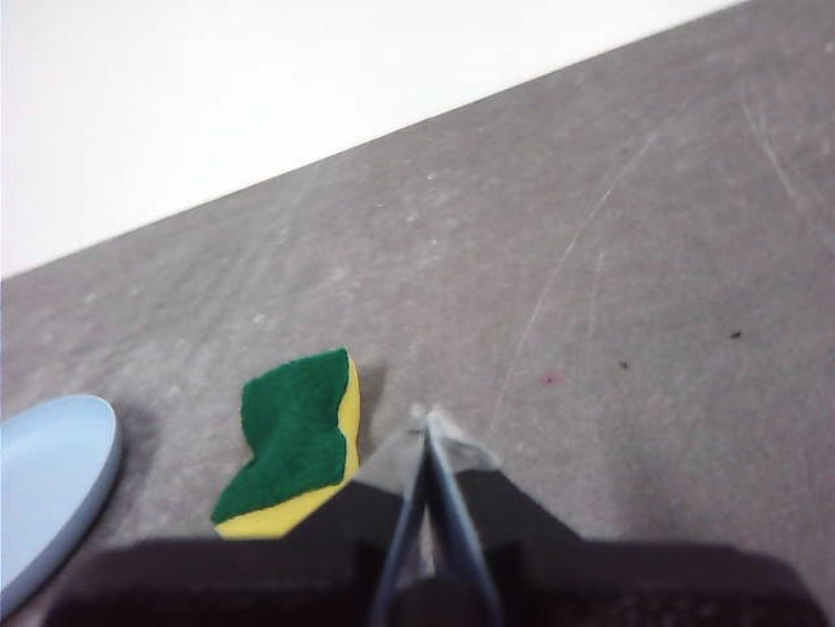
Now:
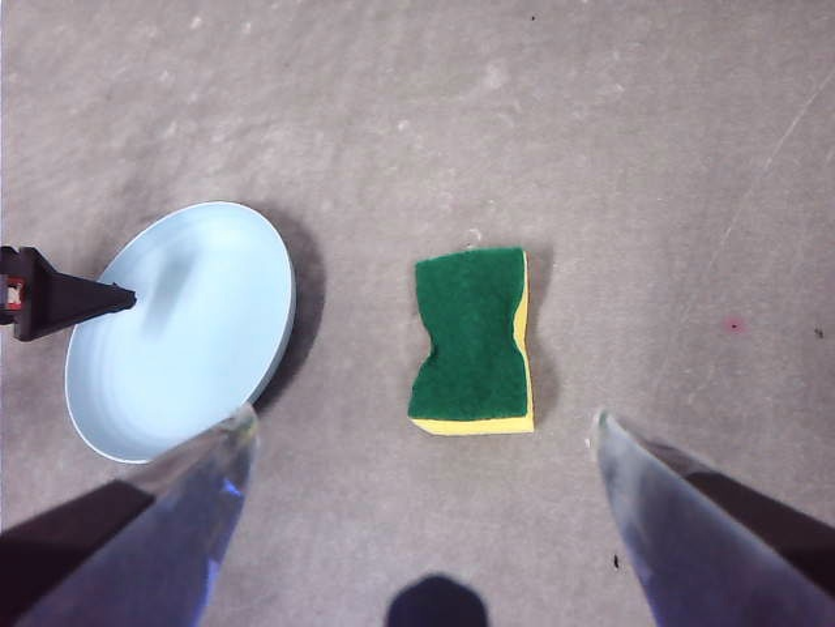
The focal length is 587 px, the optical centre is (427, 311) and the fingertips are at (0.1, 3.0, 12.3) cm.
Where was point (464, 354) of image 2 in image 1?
[281, 442]
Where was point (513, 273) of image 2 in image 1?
[336, 367]
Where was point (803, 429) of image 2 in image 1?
[630, 442]
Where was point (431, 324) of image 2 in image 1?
[254, 438]
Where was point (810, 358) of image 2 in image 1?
[621, 385]
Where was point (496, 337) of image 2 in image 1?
[317, 423]
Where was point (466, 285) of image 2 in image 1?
[289, 385]
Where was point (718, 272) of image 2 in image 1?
[529, 346]
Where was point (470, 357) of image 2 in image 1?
[286, 440]
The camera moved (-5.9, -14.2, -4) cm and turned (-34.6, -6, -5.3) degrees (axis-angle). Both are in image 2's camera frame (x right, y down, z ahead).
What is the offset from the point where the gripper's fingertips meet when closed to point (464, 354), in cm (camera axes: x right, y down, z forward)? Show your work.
Same point in image 1: (281, 442)
Lens distortion: small
Without the rotation = (281, 442) rotated by (34.6, 6, 5.3) degrees = (346, 63)
Parallax in y = 63 - 354 = -291 px
Pixels from centre = 63 - 311 = -248 px
Depth = (focal length × move down - pixels from centre × move ahead) / parallax = (587 × (-14.2) - (-248) × (-4)) / (-291) = (-8335.4 - 992) / (-291) = -9327.4 / (-291) = 32.1 cm
Right of the camera = (x - centre x) × depth / focal length = (464 - 427) × 32.1 / 587 = 2.0 cm
Down from the camera = (y - centre y) × depth / focal length = (354 - 311) × 32.1 / 587 = 2.4 cm
From the fingertips = (right, down, depth) - fingertips = (2.0, 2.4, 32.1) - (0.1, 3.0, 12.3) = (1.9, -0.6, 19.8) cm
Between the fingers? no
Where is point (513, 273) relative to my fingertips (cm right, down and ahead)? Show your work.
Same point in image 1: (336, 367)
Lens distortion: small
Without the rotation = (336, 367) rotated by (34.6, 6, 5.3) degrees = (405, -22)
Parallax in y = -22 - 273 = -295 px
Pixels from centre = -22 - 311 = -333 px
Depth = (focal length × move down - pixels from centre × move ahead) / parallax = (587 × (-14.2) - (-333) × (-4)) / (-295) = (-8335.4 - 1332) / (-295) = -9667.4 / (-295) = 32.8 cm
Right of the camera = (x - centre x) × depth / focal length = (513 - 427) × 32.8 / 587 = 4.8 cm
Down from the camera = (y - centre y) × depth / focal length = (273 - 311) × 32.8 / 587 = -2.1 cm
From the fingertips = (right, down, depth) - fingertips = (4.8, -2.1, 32.8) - (0.1, 3.0, 12.3) = (4.7, -5.1, 20.5) cm
Between the fingers? no
